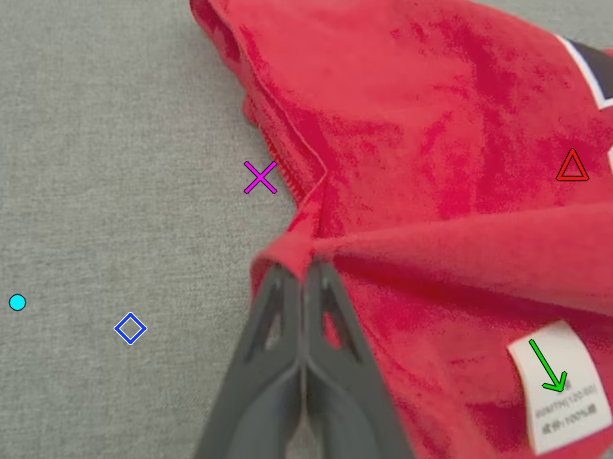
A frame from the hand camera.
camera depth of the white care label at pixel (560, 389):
14.5 cm
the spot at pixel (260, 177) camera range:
21.6 cm
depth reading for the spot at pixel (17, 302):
18.2 cm
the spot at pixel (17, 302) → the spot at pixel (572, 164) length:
20.2 cm
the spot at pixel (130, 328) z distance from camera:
17.9 cm
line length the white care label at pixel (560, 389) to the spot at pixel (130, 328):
13.3 cm
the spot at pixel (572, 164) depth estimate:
19.7 cm
